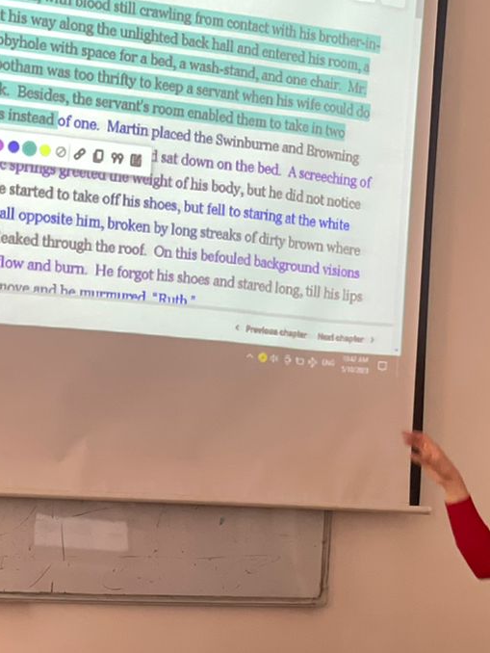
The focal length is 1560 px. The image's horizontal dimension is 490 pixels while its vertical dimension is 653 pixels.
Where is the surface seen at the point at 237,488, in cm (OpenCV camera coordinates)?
(-2, 44, 420)

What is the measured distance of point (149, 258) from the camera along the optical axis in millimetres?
4147

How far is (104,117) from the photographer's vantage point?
4.11 metres

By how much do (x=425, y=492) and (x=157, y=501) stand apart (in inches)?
32.2

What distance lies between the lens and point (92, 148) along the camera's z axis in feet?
13.4

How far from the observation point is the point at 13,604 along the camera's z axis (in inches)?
158

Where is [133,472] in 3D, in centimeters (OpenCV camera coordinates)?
(-29, 38, 409)

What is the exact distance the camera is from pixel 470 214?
4.57 meters

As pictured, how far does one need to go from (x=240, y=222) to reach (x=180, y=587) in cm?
100

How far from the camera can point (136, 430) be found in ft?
13.5

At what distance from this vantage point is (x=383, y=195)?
4.38 metres

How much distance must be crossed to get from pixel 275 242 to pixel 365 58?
0.58 meters

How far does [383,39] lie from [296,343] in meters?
0.88

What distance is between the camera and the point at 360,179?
172 inches

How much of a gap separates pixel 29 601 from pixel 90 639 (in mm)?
201

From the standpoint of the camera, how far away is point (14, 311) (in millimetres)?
3997

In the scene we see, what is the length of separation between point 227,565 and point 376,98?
4.45 feet

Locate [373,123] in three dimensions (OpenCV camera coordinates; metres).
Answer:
(0.35, -0.56, 4.38)
